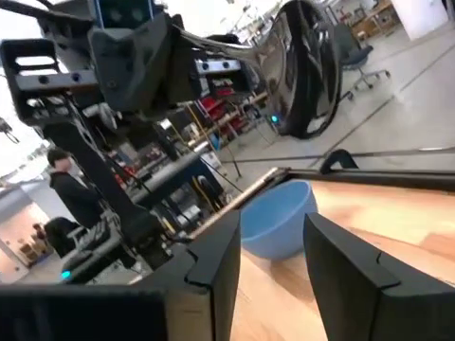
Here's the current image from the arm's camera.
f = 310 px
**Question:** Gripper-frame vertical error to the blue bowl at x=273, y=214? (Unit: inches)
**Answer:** down 8 inches

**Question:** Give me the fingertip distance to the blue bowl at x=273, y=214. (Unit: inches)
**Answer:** 18 inches

